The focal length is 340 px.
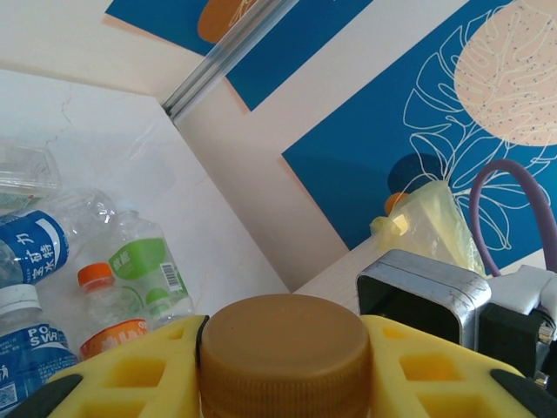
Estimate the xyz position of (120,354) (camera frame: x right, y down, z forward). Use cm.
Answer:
(-3.3, 3.1, 7.2)

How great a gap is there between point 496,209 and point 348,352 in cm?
62.9

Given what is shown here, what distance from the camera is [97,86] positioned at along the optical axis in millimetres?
575

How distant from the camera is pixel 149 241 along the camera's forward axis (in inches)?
15.18

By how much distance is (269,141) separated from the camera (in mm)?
717

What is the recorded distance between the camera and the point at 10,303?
0.847ft

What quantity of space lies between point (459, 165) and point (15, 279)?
25.01 inches

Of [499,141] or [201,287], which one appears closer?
[201,287]

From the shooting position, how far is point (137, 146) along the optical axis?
566 millimetres

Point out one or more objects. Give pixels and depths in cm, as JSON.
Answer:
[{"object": "round brown cap", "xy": [283, 340], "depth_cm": 7.7}]

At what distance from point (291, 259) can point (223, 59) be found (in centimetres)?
44.3

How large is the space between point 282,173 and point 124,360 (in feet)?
2.153

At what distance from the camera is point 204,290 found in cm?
49.2

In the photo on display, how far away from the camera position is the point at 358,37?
24.46 inches

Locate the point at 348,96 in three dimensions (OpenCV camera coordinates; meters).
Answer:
(0.131, -0.212, 0.645)

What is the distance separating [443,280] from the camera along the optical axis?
0.127 meters

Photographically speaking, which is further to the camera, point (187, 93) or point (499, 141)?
point (187, 93)

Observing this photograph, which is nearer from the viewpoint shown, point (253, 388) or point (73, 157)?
point (253, 388)
